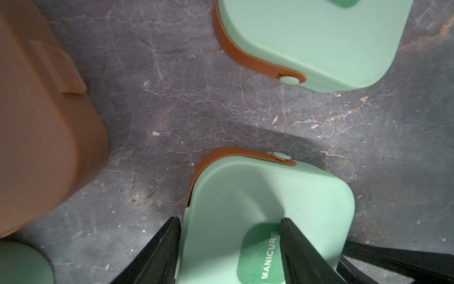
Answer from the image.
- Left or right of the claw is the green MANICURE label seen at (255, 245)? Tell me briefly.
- Confirmed: right.
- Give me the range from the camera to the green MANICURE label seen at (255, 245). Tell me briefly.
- The green MANICURE label seen at (255, 245) sits about 3.6 in away.
